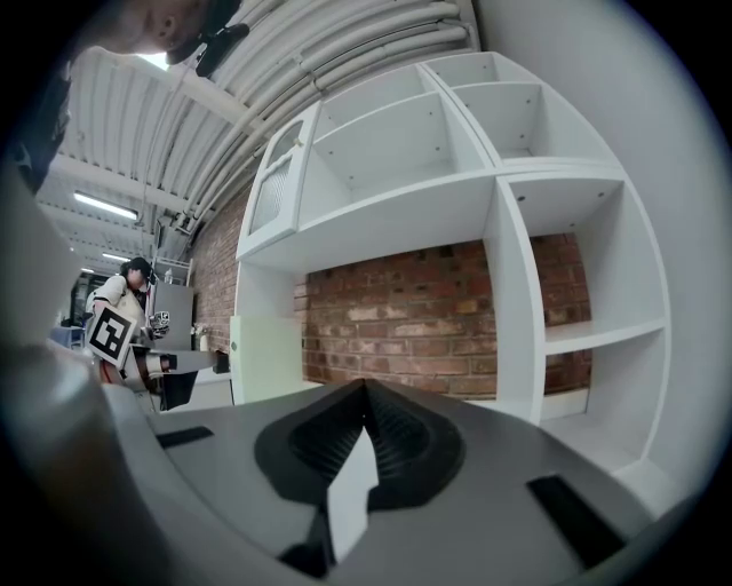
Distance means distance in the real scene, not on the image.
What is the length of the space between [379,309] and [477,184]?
456mm

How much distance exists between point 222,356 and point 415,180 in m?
1.378

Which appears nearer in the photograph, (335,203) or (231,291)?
(335,203)

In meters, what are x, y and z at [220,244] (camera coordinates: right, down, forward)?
(-1.582, -0.522, 1.459)

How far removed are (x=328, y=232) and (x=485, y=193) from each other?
0.333m

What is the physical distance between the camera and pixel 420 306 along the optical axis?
1.743 feet

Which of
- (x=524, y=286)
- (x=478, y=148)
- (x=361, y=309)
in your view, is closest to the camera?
(x=524, y=286)

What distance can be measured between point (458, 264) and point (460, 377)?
1.121 feet

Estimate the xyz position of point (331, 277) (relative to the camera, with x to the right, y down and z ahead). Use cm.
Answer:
(-15.6, -6.6, 70.3)

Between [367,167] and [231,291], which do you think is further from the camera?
[231,291]

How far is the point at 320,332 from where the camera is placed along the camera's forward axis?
0.690 meters

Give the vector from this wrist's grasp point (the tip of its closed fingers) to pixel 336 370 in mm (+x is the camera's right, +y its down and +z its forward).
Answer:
(-118, 249, 527)

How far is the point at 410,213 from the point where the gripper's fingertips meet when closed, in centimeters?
31.2

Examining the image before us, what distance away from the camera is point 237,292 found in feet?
1.563

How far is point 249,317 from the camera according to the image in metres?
0.444

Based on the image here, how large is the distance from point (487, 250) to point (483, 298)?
0.506ft

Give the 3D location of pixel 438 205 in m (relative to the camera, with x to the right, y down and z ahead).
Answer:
(0.132, -0.165, 0.290)

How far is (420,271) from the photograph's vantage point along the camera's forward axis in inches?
21.49

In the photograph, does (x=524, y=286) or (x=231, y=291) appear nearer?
(x=524, y=286)

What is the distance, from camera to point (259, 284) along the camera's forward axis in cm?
54.9

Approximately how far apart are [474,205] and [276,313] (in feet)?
2.256

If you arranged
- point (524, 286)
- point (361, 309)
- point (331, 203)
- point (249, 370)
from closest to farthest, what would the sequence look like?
point (524, 286) < point (249, 370) < point (331, 203) < point (361, 309)

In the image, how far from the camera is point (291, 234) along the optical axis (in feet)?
1.236

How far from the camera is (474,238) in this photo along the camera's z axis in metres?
0.413

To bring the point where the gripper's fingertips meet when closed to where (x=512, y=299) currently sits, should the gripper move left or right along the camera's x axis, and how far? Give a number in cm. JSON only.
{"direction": "right", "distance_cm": 24.6}

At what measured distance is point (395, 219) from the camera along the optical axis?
338 mm

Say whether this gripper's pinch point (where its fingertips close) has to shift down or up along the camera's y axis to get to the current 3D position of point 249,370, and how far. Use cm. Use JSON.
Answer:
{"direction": "down", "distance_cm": 17.0}
